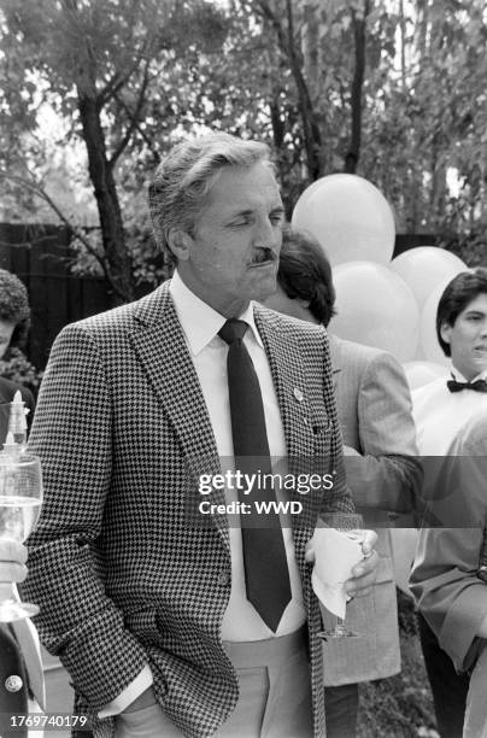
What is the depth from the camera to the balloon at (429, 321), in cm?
354.5
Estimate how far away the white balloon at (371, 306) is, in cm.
314.5
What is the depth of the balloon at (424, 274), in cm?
378.9
